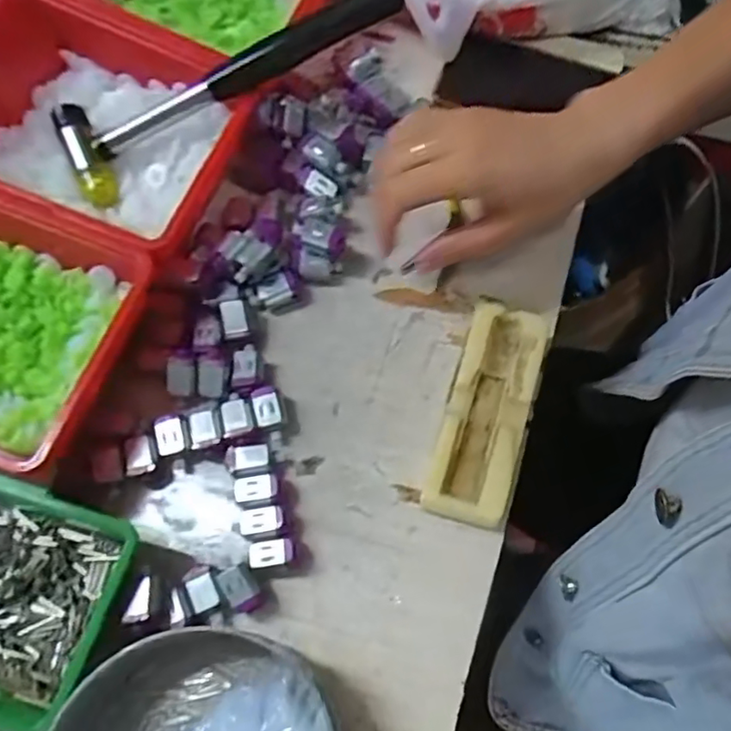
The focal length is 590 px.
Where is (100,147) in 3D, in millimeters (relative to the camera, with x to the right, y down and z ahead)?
(-168, -135, 452)

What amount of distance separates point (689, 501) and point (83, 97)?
47.0 cm

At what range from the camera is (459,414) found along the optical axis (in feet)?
1.145

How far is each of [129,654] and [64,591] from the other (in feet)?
0.191

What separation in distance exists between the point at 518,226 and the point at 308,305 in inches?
5.86

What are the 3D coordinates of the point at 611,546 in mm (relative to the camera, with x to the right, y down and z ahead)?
(130, 95, 282)

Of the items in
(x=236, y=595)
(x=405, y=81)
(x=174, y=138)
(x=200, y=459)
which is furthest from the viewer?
(x=405, y=81)

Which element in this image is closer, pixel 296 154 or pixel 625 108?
pixel 625 108

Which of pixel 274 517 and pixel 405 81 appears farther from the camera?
pixel 405 81

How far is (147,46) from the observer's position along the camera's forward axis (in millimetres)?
460

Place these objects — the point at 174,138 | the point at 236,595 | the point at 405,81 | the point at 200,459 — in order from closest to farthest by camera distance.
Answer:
the point at 236,595 < the point at 200,459 < the point at 174,138 < the point at 405,81

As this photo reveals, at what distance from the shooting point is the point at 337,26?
42.0cm

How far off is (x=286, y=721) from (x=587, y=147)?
354 mm

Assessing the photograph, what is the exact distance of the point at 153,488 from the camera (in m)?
0.371

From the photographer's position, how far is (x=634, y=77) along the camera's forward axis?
0.356m

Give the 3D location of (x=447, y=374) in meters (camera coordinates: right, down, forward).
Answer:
(0.056, 0.008, 0.387)

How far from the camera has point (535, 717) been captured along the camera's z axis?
0.387m

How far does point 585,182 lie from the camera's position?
0.341 m

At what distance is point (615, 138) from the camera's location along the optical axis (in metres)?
0.342

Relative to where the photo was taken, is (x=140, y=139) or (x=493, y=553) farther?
(x=140, y=139)

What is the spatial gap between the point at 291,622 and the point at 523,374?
20.1 cm

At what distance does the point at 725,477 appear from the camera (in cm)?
20.7

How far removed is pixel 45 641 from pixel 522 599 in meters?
0.380
